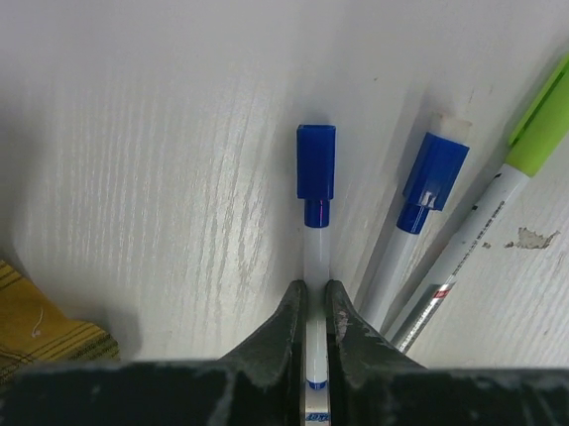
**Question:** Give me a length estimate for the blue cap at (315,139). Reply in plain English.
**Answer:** About 1.3 inches.

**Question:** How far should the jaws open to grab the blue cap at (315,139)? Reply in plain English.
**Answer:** Around 0.5 inches across.

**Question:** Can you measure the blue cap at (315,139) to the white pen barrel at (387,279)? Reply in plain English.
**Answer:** I'd say 2.3 inches.

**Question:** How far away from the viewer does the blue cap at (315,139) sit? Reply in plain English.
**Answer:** The blue cap at (315,139) sits about 4.8 inches away.

